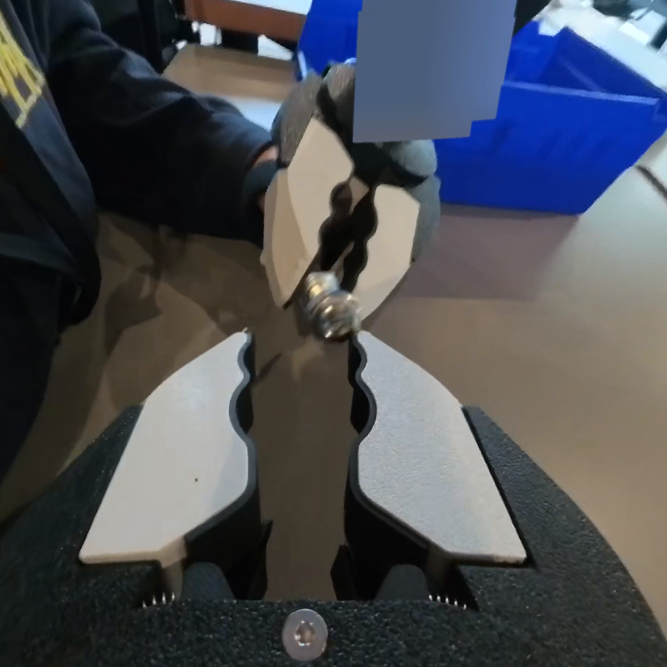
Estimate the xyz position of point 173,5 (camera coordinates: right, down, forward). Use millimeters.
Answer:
(-246, -491, 615)

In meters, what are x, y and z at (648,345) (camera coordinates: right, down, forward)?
(0.232, 0.011, 0.308)

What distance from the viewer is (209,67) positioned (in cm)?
51.1

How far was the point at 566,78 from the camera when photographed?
0.465 m

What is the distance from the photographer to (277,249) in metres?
0.151

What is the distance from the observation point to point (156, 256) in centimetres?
27.4

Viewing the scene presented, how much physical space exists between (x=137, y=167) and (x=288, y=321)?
0.161 metres

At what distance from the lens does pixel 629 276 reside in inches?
14.41

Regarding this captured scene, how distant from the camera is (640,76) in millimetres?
385

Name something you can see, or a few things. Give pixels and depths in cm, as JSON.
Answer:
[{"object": "nut", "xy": [333, 307], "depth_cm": 13.2}]

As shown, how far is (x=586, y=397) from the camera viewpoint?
0.261m

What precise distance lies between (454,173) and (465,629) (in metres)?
0.373

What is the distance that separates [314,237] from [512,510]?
11.7 centimetres

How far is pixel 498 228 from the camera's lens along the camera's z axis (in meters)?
0.380
